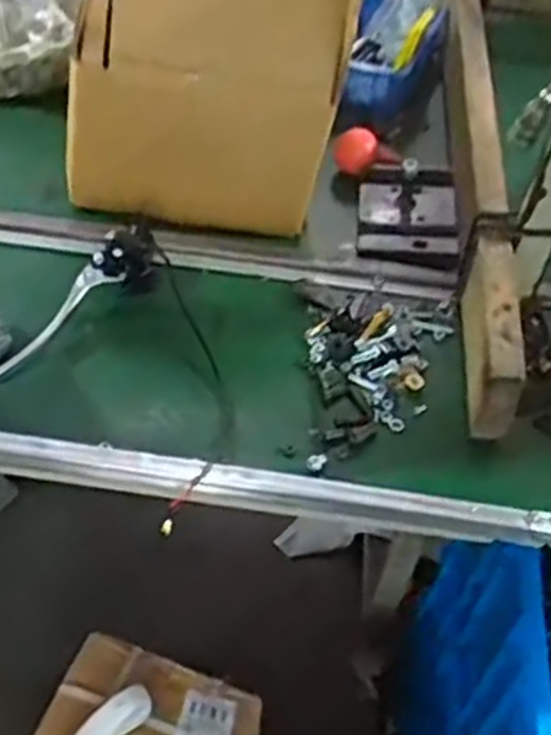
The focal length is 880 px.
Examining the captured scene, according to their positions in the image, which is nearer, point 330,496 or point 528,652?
point 330,496

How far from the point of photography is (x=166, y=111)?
0.860m

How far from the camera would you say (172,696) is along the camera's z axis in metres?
0.966

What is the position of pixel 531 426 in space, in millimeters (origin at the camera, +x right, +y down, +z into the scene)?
(222, 53, 776)

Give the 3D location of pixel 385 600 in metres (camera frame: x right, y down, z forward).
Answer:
(0.157, 0.333, 1.236)

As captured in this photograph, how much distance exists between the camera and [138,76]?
2.755 ft

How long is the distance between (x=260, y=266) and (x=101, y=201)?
17.7 centimetres

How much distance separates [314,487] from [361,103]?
0.640 metres

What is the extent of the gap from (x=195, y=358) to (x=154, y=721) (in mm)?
437

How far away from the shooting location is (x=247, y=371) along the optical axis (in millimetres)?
780

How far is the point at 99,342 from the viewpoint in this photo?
0.807 metres

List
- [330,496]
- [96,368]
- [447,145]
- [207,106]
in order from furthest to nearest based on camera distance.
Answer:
[447,145] > [207,106] > [96,368] > [330,496]

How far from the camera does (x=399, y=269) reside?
921mm

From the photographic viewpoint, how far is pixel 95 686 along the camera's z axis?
968mm

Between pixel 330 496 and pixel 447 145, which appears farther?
pixel 447 145

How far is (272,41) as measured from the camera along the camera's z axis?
82.4 cm

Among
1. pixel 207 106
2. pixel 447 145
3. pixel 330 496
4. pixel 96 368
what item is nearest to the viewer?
pixel 330 496

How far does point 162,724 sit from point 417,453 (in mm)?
446

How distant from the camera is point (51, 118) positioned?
977 millimetres

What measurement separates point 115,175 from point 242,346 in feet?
0.769

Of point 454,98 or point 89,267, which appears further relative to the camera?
point 454,98

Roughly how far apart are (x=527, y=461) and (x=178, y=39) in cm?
49.2

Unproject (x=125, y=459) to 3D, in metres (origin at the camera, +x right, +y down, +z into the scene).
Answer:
(-0.122, 0.076, 0.703)
